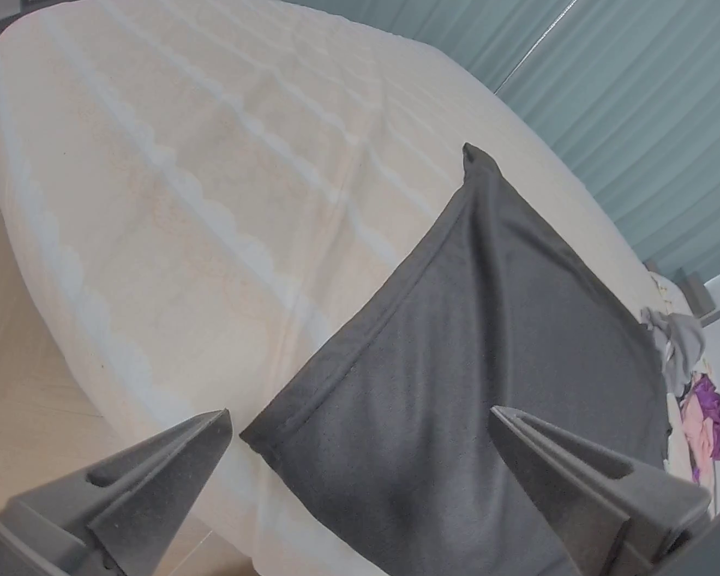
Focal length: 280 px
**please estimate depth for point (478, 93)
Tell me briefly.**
Roughly 76.1 cm from the viewpoint.

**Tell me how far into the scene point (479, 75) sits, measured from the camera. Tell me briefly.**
It's about 120.2 cm away.

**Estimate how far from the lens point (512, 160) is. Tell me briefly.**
45.7 cm, roughly.

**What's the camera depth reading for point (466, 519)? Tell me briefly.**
It's about 11.1 cm away.

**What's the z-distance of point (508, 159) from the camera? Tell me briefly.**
Its depth is about 44.4 cm.

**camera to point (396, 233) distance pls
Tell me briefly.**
Close to 19.3 cm.

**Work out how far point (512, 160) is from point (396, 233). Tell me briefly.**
They're about 41.9 cm apart.

